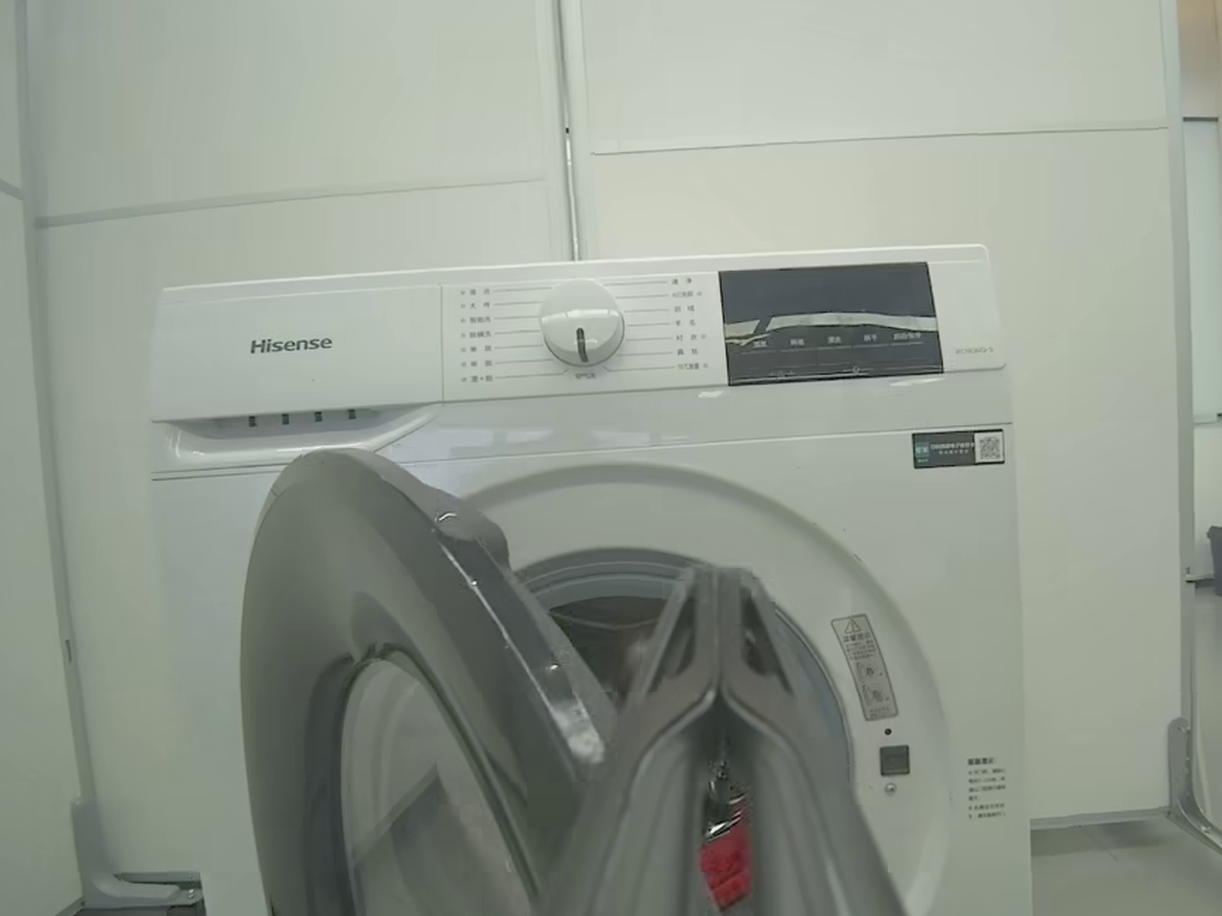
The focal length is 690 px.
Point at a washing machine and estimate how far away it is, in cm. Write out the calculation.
Pixel: (723, 409)
Edges: (169, 643), (1018, 613)
Apparent size = sqrt((1018 - 169)^2 + (643 - 613)^2) = 850 px
True size: about 55.0 cm
Depth = focal length * true size / apparent size = 690 * 55.0 / 850 = 44.6 cm
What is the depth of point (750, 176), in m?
0.939
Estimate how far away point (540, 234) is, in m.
0.925
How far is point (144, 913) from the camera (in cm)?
89.8
